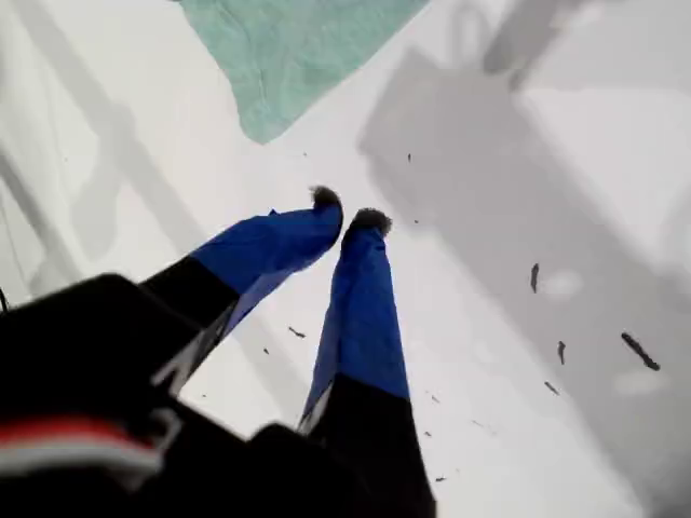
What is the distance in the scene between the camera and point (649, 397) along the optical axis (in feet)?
0.563

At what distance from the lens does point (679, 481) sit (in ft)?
0.579

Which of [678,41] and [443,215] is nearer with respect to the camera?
[678,41]

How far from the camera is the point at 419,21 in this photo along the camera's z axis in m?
0.174

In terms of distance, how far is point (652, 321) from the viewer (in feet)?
0.534

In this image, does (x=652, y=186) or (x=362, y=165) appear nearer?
(x=652, y=186)

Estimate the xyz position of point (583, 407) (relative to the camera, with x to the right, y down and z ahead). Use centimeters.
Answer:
(8.4, 5.2, 18.6)

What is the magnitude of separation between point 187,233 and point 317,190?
0.368 ft

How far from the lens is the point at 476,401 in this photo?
21.4 cm

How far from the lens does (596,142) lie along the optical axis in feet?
0.513

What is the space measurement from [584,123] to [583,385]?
89 millimetres

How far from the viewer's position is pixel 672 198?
14.8cm

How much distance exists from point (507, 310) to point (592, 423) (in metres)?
0.048

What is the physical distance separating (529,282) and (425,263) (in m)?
0.040

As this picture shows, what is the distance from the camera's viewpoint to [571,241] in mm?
169

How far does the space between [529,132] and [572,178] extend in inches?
0.78

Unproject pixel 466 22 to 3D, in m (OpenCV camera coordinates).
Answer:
(0.039, -0.074, 0.166)

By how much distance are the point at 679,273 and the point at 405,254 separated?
0.093 m

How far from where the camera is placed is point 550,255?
175 millimetres

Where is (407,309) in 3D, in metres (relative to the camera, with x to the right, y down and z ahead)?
(0.027, 0.021, 0.220)
